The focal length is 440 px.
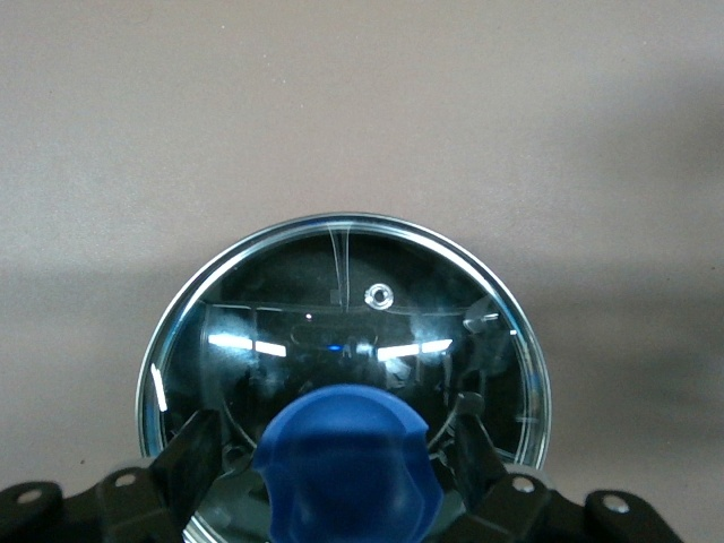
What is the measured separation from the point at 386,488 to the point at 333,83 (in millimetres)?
216

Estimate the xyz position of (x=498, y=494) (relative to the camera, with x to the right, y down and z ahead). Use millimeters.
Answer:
(32, 52, 104)

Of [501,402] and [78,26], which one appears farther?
[78,26]

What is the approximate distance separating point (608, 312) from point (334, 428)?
21.4 centimetres

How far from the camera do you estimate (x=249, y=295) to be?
7.28 inches

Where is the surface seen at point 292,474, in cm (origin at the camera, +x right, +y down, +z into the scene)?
(-2.2, 6.0, 13.2)

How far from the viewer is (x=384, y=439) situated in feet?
0.435

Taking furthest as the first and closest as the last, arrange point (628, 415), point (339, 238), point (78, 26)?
point (628, 415), point (78, 26), point (339, 238)

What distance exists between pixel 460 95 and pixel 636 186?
121 mm

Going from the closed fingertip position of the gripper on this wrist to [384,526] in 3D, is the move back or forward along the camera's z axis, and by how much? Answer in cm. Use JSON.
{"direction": "back", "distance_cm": 3.1}

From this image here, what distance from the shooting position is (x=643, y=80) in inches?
10.32

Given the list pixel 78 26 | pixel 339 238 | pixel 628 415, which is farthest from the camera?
pixel 628 415

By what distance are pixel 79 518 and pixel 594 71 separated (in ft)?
1.032

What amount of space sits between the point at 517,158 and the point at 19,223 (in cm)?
29.5

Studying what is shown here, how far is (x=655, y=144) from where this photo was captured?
10.44 inches

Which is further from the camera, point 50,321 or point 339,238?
point 50,321

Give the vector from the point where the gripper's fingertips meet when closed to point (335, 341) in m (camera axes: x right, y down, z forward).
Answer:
(-0.002, -0.035, 0.022)

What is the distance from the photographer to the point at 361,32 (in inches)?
9.96

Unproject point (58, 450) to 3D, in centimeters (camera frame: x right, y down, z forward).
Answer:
(-18.6, 10.5, 26.3)

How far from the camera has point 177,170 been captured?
25.4cm

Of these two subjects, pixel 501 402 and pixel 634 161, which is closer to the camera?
pixel 501 402

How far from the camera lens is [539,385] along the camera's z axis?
7.08 inches

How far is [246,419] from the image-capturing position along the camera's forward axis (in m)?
0.191

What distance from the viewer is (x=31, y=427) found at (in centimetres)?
26.1

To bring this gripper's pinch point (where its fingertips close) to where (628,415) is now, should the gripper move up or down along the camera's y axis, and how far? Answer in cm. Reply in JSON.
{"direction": "down", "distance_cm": 2.7}

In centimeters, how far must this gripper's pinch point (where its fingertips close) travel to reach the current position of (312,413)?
4.0

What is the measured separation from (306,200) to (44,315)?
6.63 inches
